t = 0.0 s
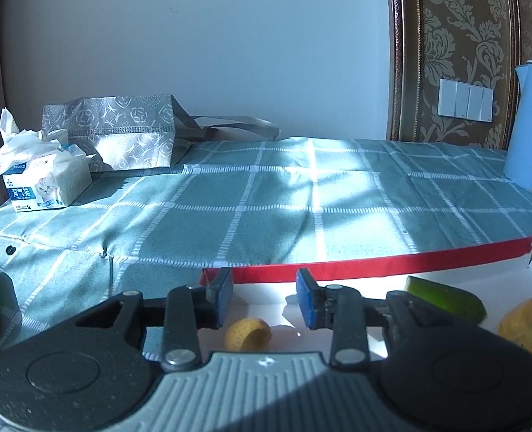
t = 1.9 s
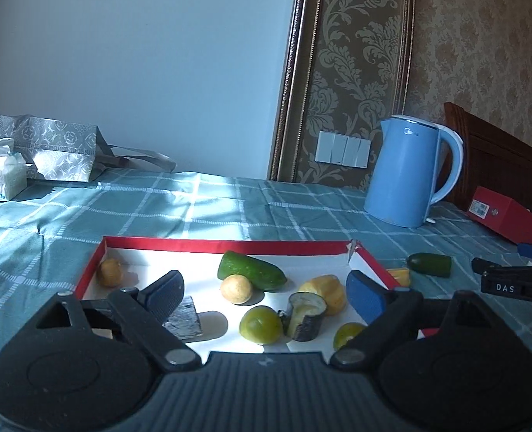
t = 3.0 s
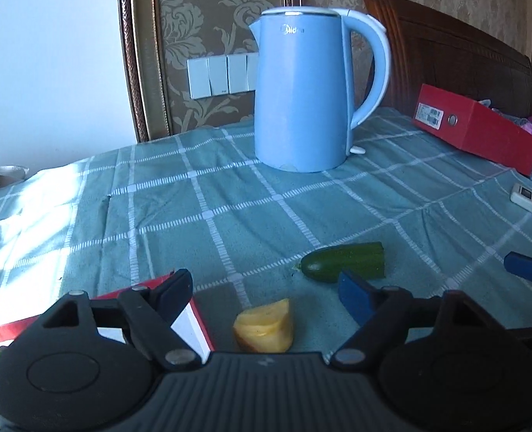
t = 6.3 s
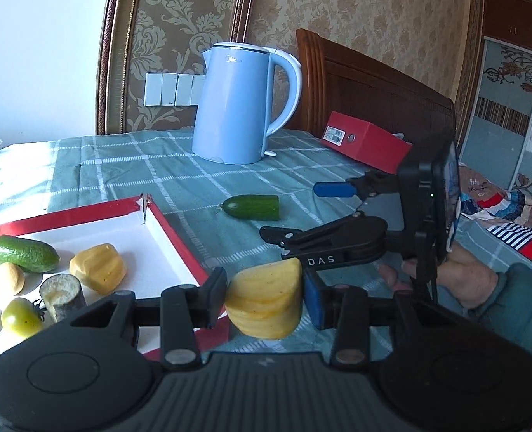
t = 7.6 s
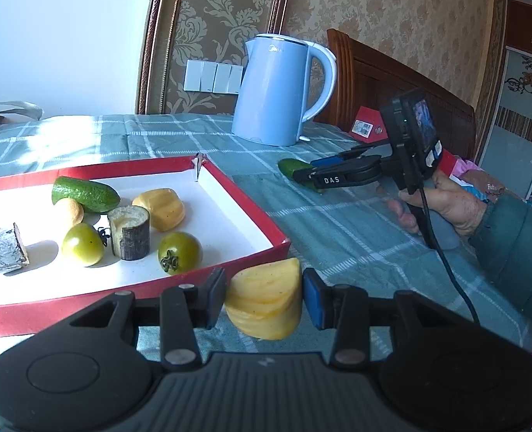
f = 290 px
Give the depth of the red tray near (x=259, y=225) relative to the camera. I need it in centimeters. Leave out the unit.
26

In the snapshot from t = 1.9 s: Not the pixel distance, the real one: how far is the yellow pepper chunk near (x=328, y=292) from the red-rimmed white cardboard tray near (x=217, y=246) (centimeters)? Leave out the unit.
14

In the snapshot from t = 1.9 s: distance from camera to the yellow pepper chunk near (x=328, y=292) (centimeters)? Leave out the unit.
28

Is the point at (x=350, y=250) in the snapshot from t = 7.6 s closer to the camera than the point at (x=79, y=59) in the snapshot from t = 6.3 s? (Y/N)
Y.

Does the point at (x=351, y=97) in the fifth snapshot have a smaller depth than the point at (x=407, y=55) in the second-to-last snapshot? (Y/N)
Y.

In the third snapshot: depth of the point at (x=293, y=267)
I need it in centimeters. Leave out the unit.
26

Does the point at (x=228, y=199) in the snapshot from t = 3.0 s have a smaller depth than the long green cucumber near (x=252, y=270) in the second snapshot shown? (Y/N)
N.

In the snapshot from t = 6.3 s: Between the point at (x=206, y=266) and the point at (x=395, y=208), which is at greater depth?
point at (x=206, y=266)

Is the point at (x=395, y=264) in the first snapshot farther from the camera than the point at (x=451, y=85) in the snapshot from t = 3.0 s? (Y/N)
N.

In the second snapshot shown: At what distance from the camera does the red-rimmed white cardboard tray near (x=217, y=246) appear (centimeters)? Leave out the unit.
33

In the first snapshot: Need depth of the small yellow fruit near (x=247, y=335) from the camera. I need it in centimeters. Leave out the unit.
14

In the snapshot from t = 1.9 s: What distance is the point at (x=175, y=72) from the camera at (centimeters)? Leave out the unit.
71

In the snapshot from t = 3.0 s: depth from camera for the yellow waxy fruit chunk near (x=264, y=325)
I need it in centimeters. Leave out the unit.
19

